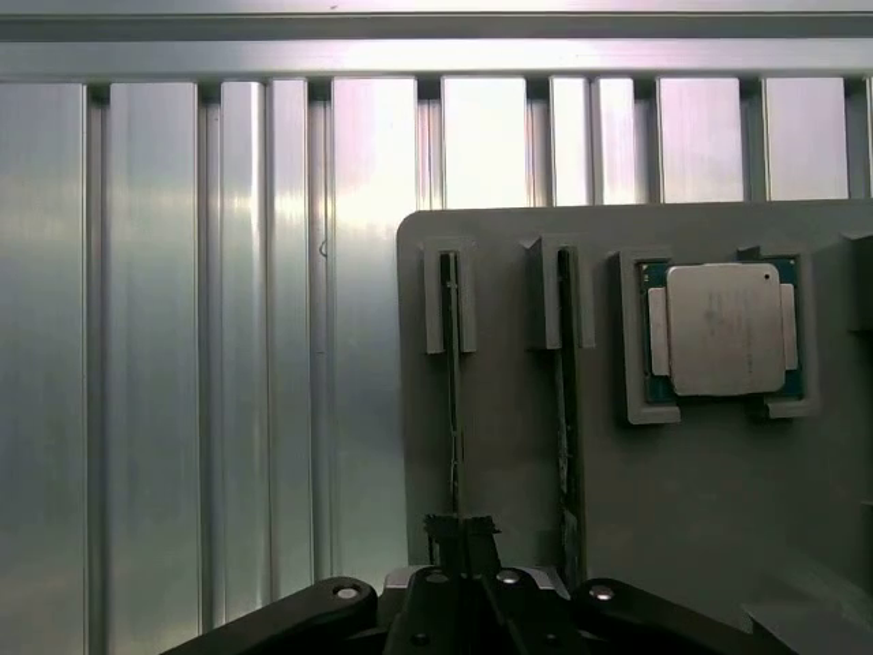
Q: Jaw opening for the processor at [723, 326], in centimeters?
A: 5.0cm
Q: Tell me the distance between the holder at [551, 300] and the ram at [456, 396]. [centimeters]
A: 4.2cm
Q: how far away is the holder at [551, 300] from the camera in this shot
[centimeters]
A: 16.5cm
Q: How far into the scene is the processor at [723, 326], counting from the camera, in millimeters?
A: 170mm
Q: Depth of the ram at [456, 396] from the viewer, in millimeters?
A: 167mm
